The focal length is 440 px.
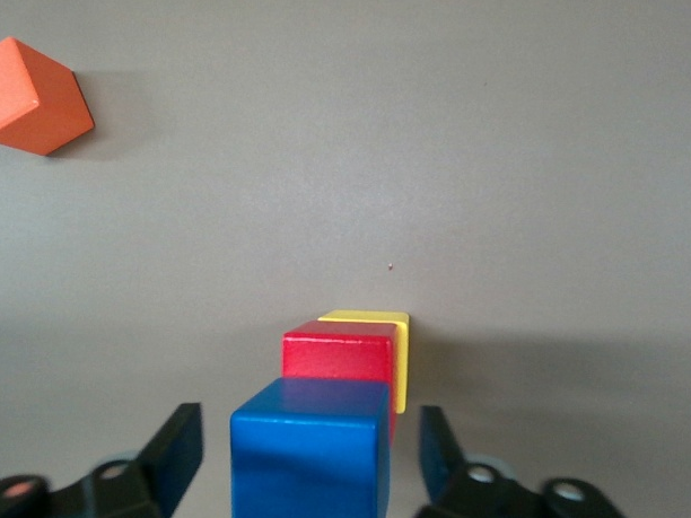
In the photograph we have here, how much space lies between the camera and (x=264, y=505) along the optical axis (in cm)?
13.6

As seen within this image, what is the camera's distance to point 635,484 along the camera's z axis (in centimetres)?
25.5

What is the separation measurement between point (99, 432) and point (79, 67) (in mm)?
266

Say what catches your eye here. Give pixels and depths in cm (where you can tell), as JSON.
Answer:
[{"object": "blue block", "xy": [309, 454], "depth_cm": 13.4}, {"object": "red block", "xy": [339, 351], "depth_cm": 18.2}, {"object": "yellow cube", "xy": [377, 319]}]

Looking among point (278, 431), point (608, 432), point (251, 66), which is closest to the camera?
point (278, 431)

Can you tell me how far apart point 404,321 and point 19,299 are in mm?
285

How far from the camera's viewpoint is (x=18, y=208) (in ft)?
1.06

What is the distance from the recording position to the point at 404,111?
0.918 ft

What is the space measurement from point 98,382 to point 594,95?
0.38 metres

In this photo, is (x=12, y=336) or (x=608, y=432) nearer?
(x=608, y=432)

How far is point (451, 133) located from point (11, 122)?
269mm

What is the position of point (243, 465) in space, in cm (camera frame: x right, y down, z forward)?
(-3.3, 6.6, 13.8)

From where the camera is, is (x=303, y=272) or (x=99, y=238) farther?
(x=99, y=238)

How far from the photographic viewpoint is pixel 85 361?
0.31 m

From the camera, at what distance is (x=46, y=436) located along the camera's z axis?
0.32 meters

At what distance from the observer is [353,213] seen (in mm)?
284

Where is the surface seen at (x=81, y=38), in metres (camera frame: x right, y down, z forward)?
(-0.192, -0.160, 0.316)

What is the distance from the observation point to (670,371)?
0.25 meters
